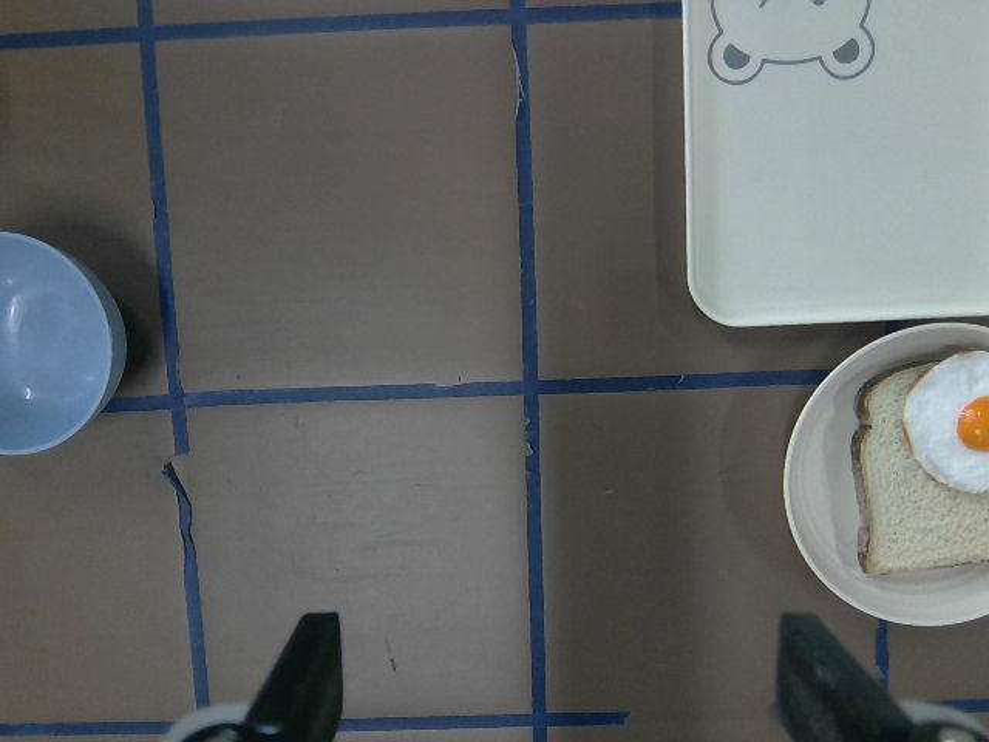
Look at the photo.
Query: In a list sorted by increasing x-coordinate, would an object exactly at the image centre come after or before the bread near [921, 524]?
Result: before
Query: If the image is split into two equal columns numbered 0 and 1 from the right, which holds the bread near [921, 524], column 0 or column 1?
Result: column 0
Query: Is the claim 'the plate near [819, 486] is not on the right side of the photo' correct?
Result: no
